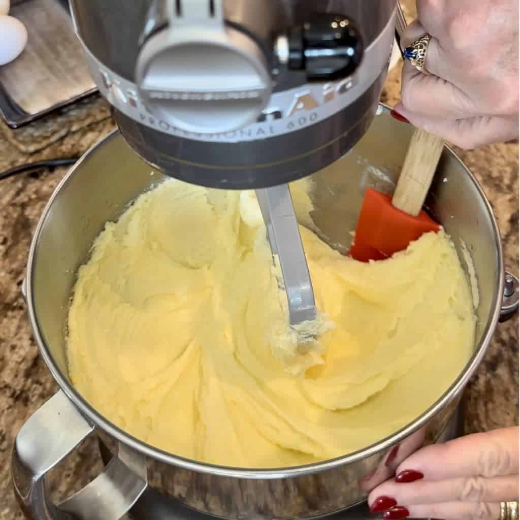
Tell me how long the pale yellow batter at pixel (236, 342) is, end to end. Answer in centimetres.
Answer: 23.5 cm
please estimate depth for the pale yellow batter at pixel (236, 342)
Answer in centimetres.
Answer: 54.7 cm
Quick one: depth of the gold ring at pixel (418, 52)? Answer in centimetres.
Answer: 40.6 cm
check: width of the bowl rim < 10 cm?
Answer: No
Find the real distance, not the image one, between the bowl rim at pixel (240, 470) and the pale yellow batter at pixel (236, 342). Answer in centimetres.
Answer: 15.0 cm
